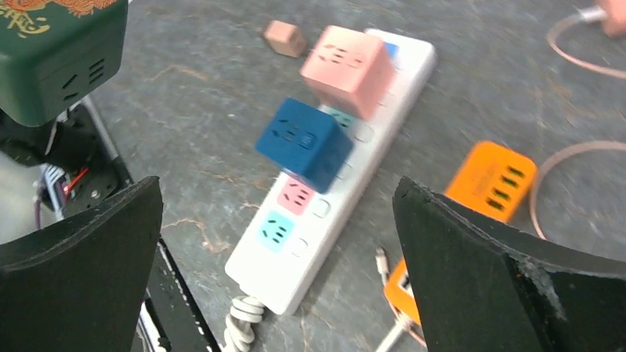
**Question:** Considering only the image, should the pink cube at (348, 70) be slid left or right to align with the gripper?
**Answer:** left

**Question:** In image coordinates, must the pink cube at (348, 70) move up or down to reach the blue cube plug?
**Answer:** down

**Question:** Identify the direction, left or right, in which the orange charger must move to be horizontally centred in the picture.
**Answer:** left

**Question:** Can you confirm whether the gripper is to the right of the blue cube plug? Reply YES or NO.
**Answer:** NO

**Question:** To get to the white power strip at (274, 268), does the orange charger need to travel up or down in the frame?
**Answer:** down

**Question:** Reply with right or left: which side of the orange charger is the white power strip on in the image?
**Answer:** left

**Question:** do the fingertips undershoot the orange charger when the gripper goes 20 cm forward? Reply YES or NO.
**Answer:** NO

